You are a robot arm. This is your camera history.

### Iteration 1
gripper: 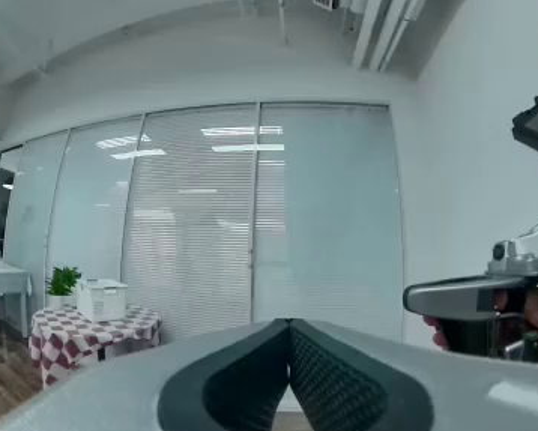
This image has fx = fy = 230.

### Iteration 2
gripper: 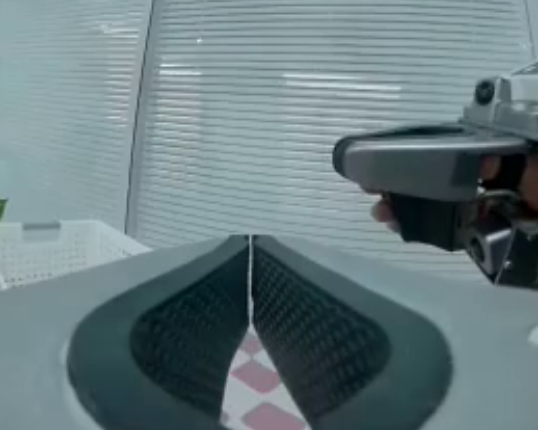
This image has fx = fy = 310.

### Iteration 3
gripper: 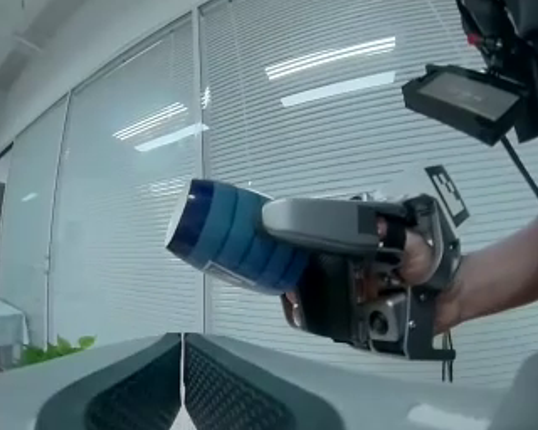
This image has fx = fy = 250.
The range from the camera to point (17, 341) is 3 ft.
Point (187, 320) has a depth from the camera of 3 ft.
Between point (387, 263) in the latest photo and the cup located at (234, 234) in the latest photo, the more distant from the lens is point (387, 263) in the latest photo.
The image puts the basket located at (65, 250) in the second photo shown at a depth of 2 ft.
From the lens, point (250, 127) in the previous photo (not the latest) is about 3 ft away.
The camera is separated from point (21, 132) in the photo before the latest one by 3 ft.
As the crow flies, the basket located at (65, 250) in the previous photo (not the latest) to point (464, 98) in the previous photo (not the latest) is 3 ft.
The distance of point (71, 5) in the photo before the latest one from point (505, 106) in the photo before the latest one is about 4 ft.
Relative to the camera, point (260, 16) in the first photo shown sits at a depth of 6 ft.
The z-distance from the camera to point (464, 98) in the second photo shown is 2 ft.
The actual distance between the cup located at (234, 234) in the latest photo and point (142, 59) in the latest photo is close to 5 ft.
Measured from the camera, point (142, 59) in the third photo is 4 ft away.
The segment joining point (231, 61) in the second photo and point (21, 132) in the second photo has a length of 3 ft.
